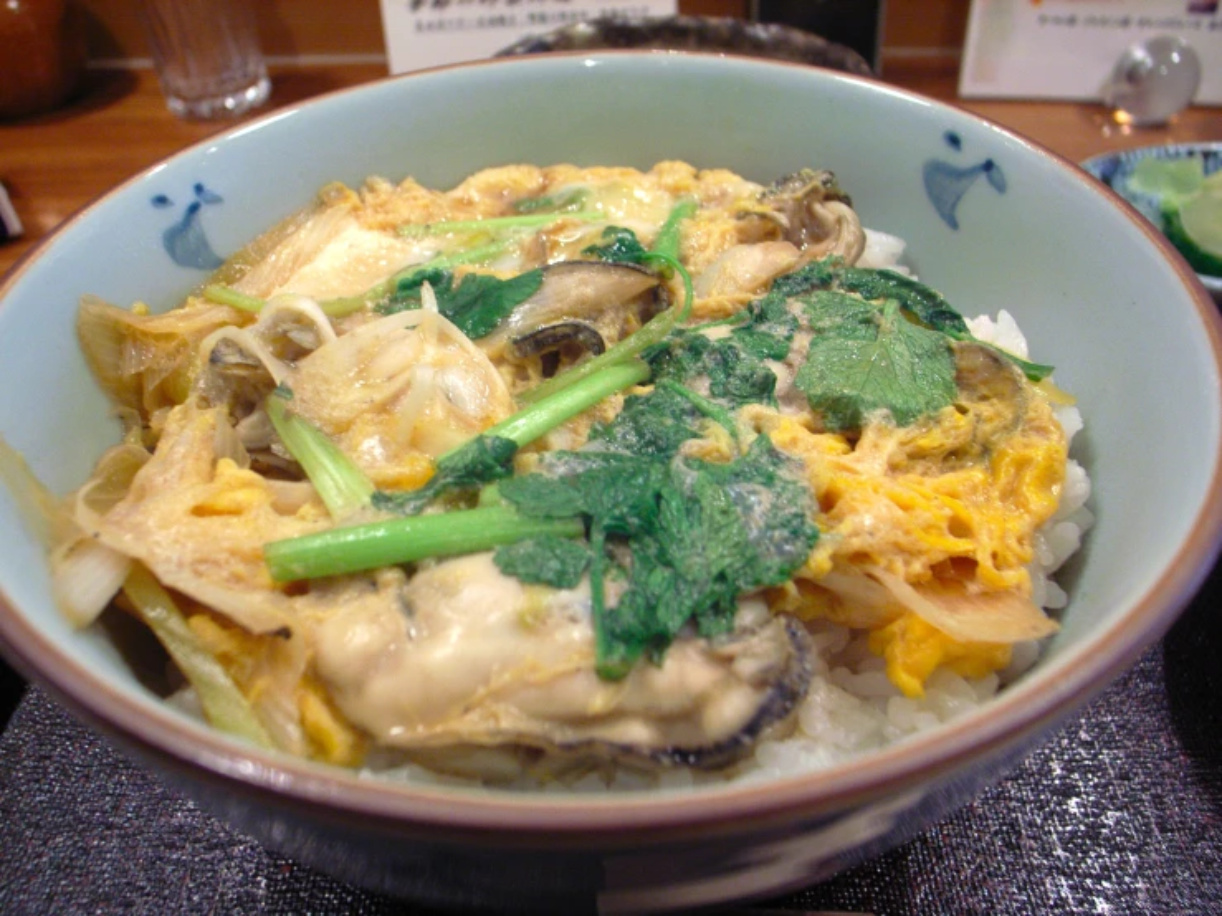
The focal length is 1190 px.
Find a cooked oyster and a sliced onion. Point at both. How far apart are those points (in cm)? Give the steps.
Cooked oyster: pixel (548, 683), depth: about 14.9 cm
Sliced onion: pixel (971, 612), depth: about 16.2 cm
Difference in the image plane: about 5.7 cm
Depth difference = 16.2 - 14.9 = 1.3 cm
Distance = sqrt(difference in the image plane^2 + depth difference^2) = sqrt(5.7^2 + 1.3^2) = 5.8 cm
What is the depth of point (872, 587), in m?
0.16
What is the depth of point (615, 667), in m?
0.15
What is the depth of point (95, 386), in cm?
19.1
